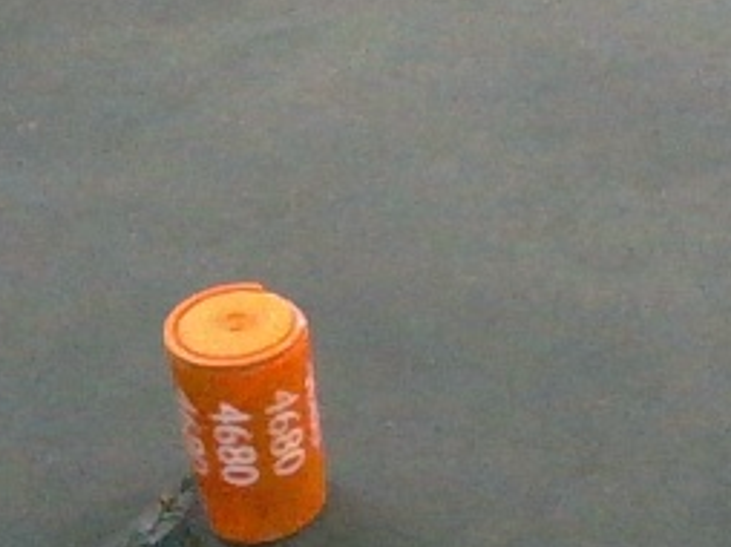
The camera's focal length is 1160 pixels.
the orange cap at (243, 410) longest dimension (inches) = 3.5
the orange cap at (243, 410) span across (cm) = 4.3
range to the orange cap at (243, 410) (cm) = 36.8
